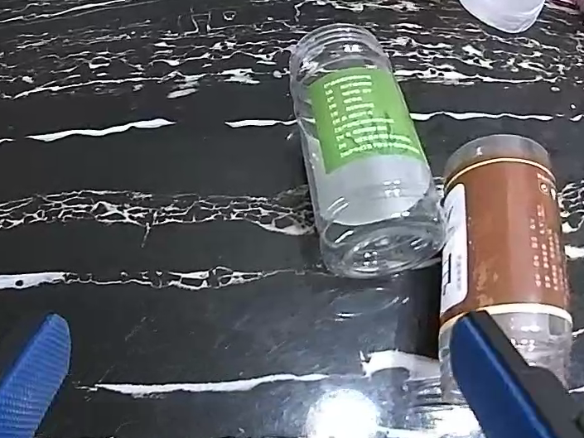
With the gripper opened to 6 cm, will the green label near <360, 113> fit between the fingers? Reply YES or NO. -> YES
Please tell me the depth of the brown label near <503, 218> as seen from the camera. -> 20.4 cm
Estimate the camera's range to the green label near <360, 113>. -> 23.6 cm
